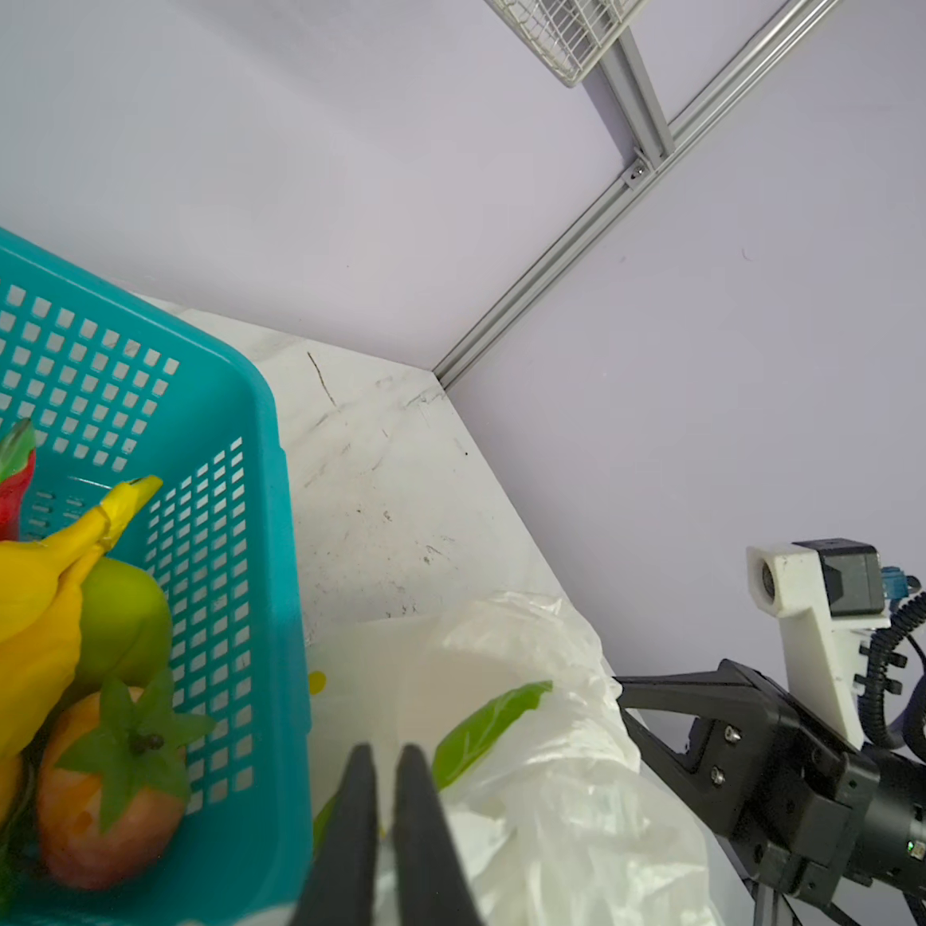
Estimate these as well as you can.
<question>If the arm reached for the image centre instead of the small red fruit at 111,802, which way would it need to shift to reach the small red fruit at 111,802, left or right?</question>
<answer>Left</answer>
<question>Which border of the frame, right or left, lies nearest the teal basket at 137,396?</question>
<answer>Left</answer>
